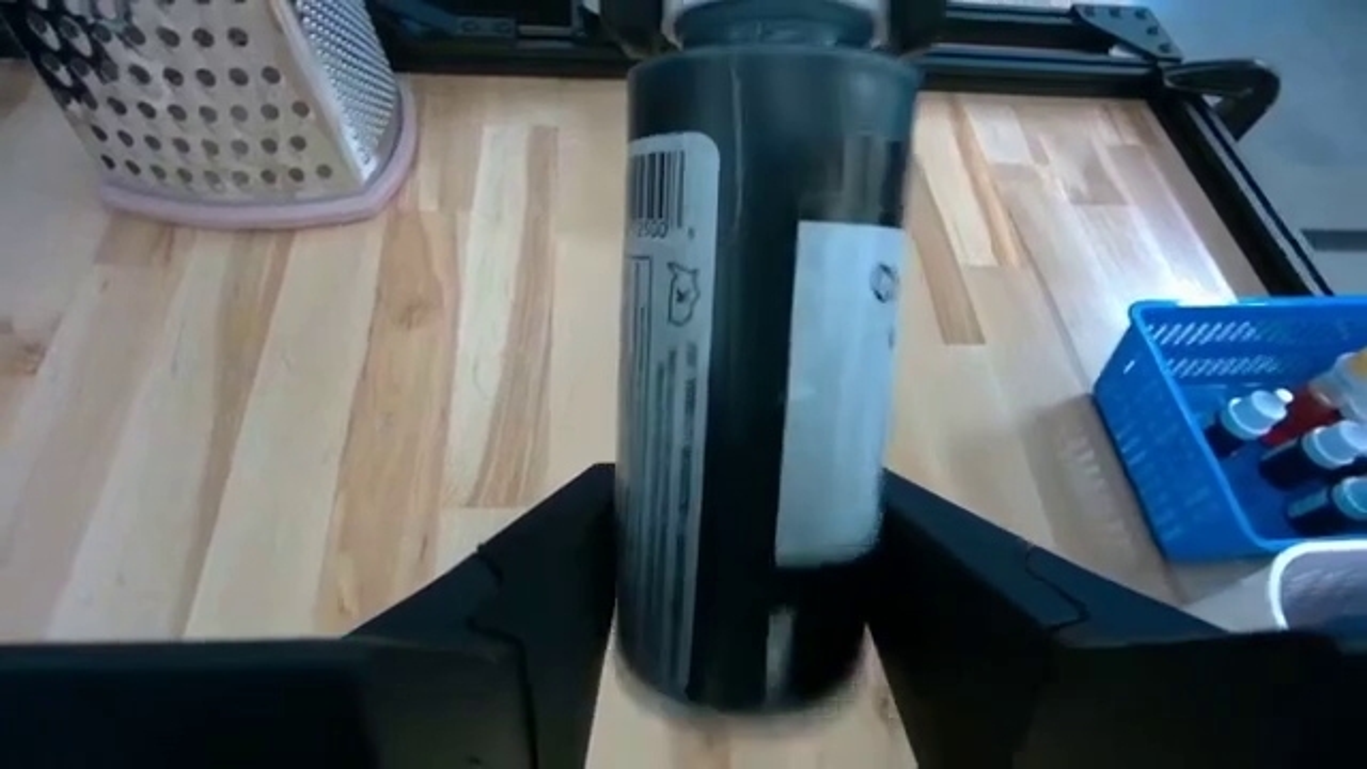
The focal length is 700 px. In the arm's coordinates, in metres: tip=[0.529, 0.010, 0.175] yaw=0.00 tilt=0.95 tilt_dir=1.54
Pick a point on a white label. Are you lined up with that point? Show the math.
White label: at (846, 287)
Going straight down, the gripper lands at: (746, 500)
Error right in the picture ~ 0.006 m
Error up in the picture ~ 0.006 m
Picture right, in the arm's axes = (cos(yaw), sin(yaw)) = (cos(0.00), sin(0.00)) = (1.000, 0.000)
Picture up, in the arm's axes = (-sin(yaw), cos(yaw)) = (0.000, 1.000)
Move = error right * picture right + error up * picture up = 0.006 * (1.000, 0.000) + 0.006 * (0.000, 1.000) = (0.006, 0.006) m
Target = tip + move = (0.529, 0.010) + (0.006, 0.006) = (0.535, 0.016) m
Length of the move = sqrt(0.006**2 + 0.006**2) = 0.008 m
Lined up (within 0.02 m)? 0.008 < 0.02, so yes
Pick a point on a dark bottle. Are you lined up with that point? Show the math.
Dark bottle: at (1312, 458)
Going straight down, the gripper lands at: (746, 500)
Error right in the picture ~ 0.280 m
Error up in the picture ~ 0.098 m
Picture right, in the arm's axes = (cos(yaw), sin(yaw)) = (cos(0.00), sin(0.00)) = (1.000, 0.000)
Picture up, in the arm's axes = (-sin(yaw), cos(yaw)) = (0.000, 1.000)
Move = error right * picture right + error up * picture up = 0.280 * (1.000, 0.000) + 0.098 * (0.000, 1.000) = (0.280, 0.098) m
Target = tip + move = (0.529, 0.010) + (0.280, 0.098) = (0.809, 0.108) m
Length of the move = sqrt(0.280**2 + 0.098**2) = 0.297 m
Lined up (within 0.02 m)? 0.297 >= 0.02, so no
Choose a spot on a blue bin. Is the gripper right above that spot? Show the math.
Blue bin: at (1199, 353)
Going straight down, the gripper lands at: (746, 500)
Error right in the picture ~ 0.243 m
Error up in the picture ~ 0.148 m
Picture right, in the arm's axes = (cos(yaw), sin(yaw)) = (cos(0.00), sin(0.00)) = (1.000, 0.000)
Picture up, in the arm's axes = (-sin(yaw), cos(yaw)) = (0.000, 1.000)
Move = error right * picture right + error up * picture up = 0.243 * (1.000, 0.000) + 0.148 * (0.000, 1.000) = (0.243, 0.148) m
Target = tip + move = (0.529, 0.010) + (0.243, 0.148) = (0.772, 0.158) m
Length of the move = sqrt(0.243**2 + 0.148**2) = 0.285 m
Lined up (within 0.02 m)? 0.285 >= 0.02, so no
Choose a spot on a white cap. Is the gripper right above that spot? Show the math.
White cap: at (1254, 413)
Going straight down, the gripper lands at: (746, 500)
Error right in the picture ~ 0.248 m
Error up in the picture ~ 0.111 m
Picture right, in the arm's axes = (cos(yaw), sin(yaw)) = (cos(0.00), sin(0.00)) = (1.000, 0.000)
Picture up, in the arm's axes = (-sin(yaw), cos(yaw)) = (0.000, 1.000)
Move = error right * picture right + error up * picture up = 0.248 * (1.000, 0.000) + 0.111 * (0.000, 1.000) = (0.248, 0.111) m
Target = tip + move = (0.529, 0.010) + (0.248, 0.111) = (0.777, 0.121) m
Length of the move = sqrt(0.248**2 + 0.111**2) = 0.272 m
Lined up (within 0.02 m)? 0.272 >= 0.02, so no
